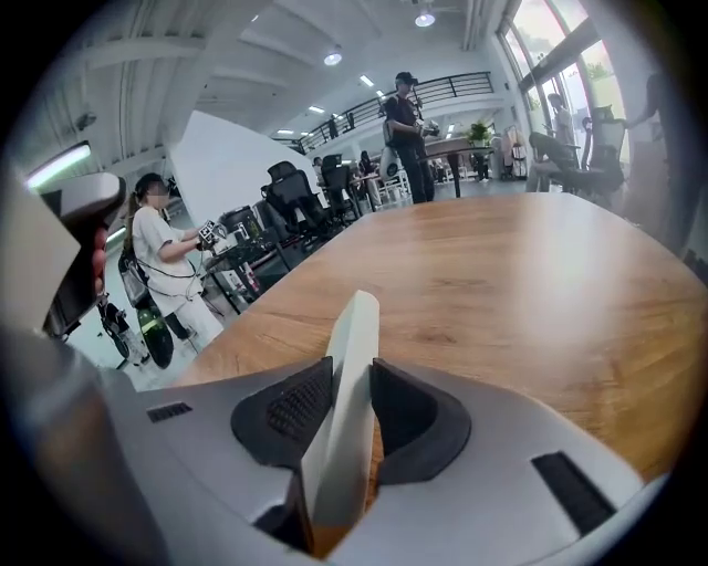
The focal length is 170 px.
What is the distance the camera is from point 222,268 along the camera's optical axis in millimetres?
1146

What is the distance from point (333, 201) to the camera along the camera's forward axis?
211.9 cm

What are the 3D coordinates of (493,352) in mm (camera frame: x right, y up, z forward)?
(119, -62, 111)

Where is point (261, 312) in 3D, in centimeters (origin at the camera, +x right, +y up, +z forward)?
(-18.7, -6.6, 30.6)

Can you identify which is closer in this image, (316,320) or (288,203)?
(316,320)

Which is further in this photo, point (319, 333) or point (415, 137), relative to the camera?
point (415, 137)

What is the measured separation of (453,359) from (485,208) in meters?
0.54

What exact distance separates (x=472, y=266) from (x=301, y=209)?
189.1cm

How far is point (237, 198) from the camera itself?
253.1 centimetres

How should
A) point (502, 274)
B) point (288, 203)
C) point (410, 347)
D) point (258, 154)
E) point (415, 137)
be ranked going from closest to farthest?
1. point (410, 347)
2. point (502, 274)
3. point (415, 137)
4. point (288, 203)
5. point (258, 154)

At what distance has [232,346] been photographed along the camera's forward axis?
23.5 centimetres

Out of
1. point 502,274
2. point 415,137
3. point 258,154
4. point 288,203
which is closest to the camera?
point 502,274

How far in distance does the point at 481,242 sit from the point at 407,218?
1.104ft

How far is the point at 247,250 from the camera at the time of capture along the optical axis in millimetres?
1164

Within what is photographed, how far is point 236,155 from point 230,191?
0.91 m

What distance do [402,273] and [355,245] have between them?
0.23m

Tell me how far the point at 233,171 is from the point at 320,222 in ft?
7.86

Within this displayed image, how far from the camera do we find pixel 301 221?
1.83m

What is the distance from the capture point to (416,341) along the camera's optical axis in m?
0.15

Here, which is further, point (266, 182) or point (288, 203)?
point (266, 182)

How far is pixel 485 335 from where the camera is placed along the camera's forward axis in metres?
0.13

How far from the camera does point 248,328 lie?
268 millimetres

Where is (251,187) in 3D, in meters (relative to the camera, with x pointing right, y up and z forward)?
(-2.113, 1.889, 2.839)
